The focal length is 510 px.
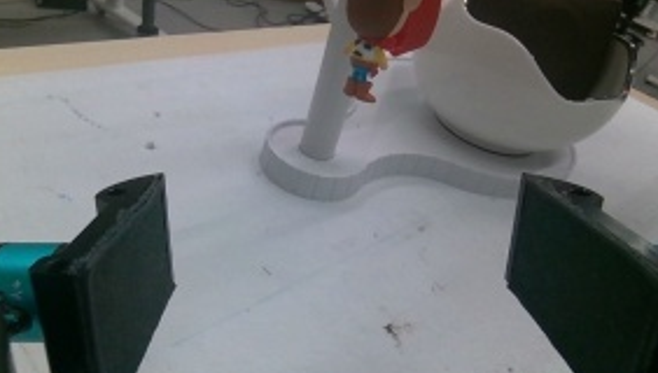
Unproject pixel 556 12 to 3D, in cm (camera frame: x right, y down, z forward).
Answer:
(13.5, -10.3, 31.3)

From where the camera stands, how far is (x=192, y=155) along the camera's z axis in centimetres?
27.2

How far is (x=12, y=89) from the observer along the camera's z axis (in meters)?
0.275

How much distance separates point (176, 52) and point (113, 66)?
0.058 metres

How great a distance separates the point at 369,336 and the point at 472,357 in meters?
0.044

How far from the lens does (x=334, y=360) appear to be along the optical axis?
19.1 centimetres

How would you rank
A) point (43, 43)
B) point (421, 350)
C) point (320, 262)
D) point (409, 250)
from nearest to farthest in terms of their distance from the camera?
point (421, 350) → point (320, 262) → point (409, 250) → point (43, 43)

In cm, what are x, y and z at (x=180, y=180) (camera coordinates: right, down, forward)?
(-7.5, -0.3, 25.1)

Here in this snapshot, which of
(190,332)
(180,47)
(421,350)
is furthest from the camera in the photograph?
(180,47)

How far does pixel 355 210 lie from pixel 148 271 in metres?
0.189

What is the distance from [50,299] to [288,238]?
0.569 feet

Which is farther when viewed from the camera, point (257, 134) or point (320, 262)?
point (257, 134)

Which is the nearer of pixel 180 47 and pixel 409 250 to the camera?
pixel 409 250

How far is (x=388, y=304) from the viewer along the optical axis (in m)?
0.222

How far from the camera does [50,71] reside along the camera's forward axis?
302 millimetres

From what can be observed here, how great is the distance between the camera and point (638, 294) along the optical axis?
7.5 centimetres

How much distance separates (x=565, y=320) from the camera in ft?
0.298

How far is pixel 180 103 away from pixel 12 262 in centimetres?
24.8

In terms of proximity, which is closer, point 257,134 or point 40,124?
point 40,124

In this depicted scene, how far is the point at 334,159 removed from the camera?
28.1 cm

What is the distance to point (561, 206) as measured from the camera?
93 millimetres

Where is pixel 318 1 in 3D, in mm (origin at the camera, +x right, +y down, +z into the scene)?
(-60, -982, 2717)

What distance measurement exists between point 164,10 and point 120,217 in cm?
222.4
